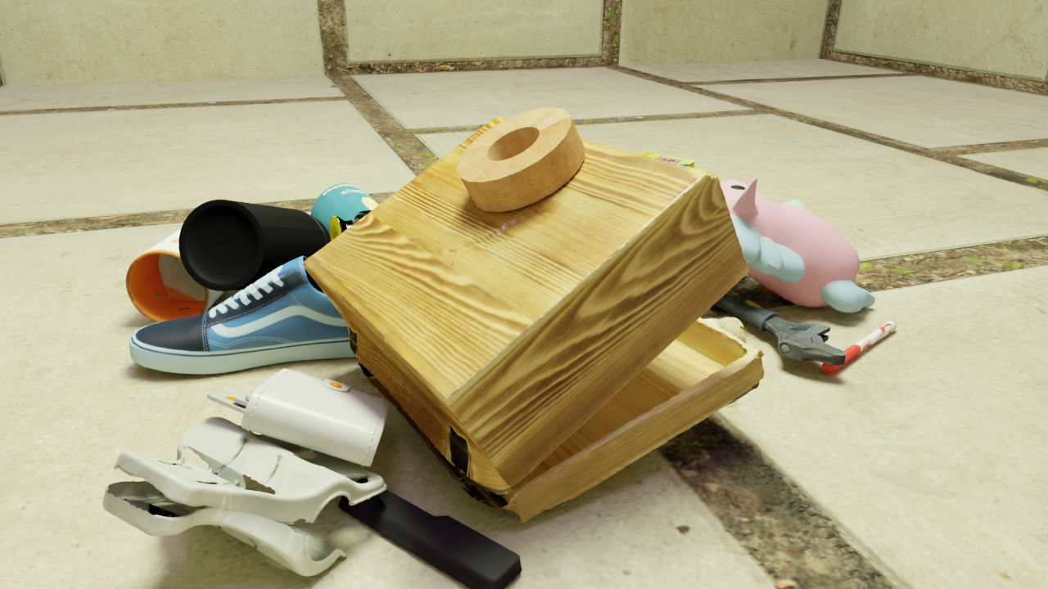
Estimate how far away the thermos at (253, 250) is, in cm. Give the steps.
Edge pixels: (187, 273), (310, 215)
Real size parallel to the image plane: about 14.4 cm
Size in pixels = sqrt((310 - 187)^2 + (273 - 215)^2) = 136 px
Focal length: about 750 px
Depth = focal length * real size / size in pixels = 750 * 14.4 / 136 = 79.4 cm
